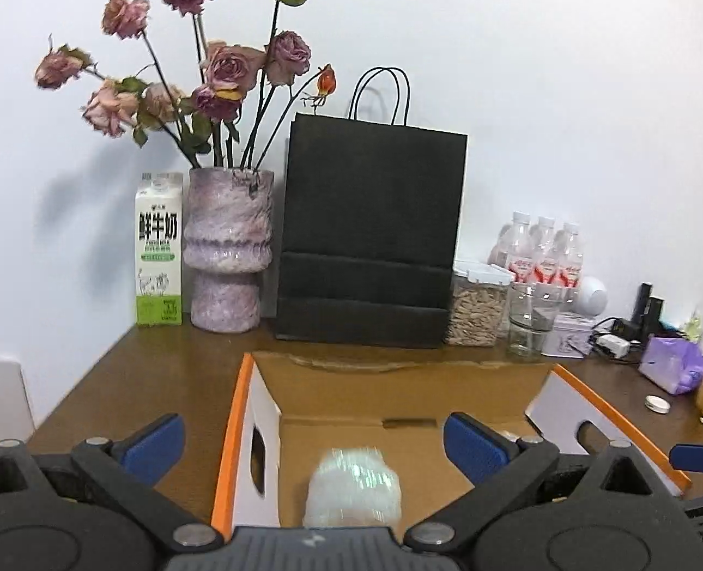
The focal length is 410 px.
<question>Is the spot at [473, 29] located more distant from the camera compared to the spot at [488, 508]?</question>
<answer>Yes.</answer>
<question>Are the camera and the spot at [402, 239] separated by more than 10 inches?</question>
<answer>Yes.</answer>
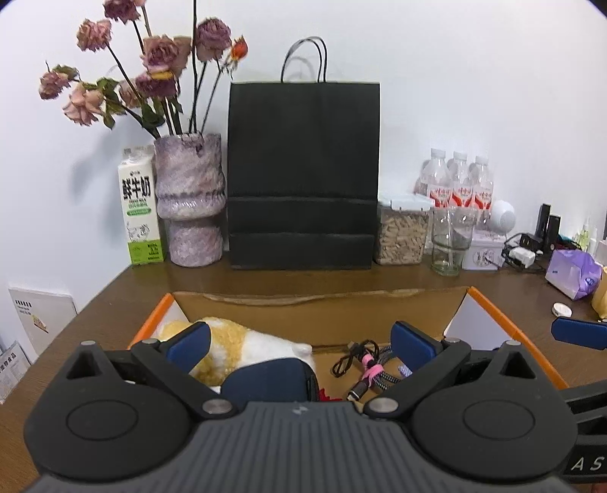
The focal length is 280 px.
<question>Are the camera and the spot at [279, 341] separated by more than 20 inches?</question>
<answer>No.</answer>
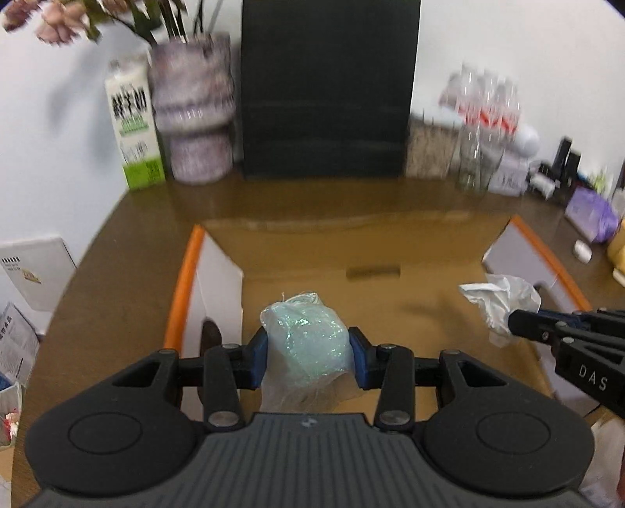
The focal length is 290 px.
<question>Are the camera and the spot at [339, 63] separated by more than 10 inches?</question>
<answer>Yes.</answer>
